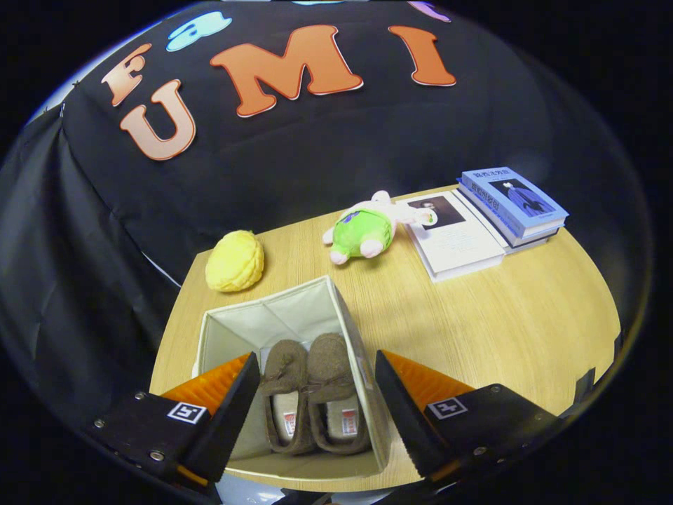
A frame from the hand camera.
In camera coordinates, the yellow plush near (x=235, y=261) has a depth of 505 mm.
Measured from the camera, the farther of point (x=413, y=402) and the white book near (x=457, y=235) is the white book near (x=457, y=235).
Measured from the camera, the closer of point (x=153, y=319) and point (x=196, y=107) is point (x=196, y=107).
